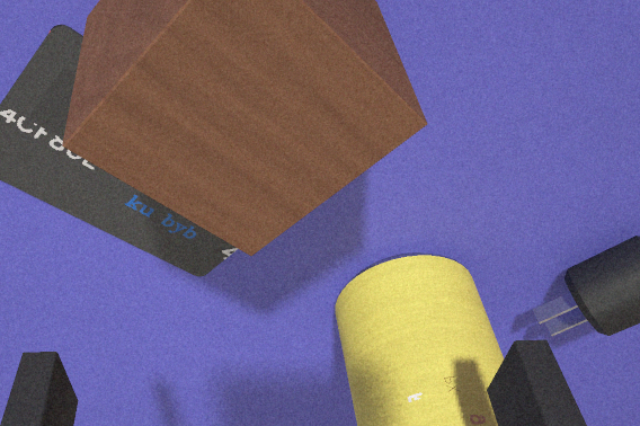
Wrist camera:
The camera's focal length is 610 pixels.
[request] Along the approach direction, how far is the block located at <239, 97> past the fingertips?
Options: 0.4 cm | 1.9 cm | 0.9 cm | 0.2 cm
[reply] 1.9 cm
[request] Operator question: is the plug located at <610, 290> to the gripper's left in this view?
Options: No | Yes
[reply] No
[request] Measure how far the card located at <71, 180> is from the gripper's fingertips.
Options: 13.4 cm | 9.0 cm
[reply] 9.0 cm
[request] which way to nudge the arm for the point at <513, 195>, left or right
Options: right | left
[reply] right
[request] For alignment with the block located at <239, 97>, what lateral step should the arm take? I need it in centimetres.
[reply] 0.9 cm to the left
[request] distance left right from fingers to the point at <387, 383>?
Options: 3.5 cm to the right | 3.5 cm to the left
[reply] 3.5 cm to the right
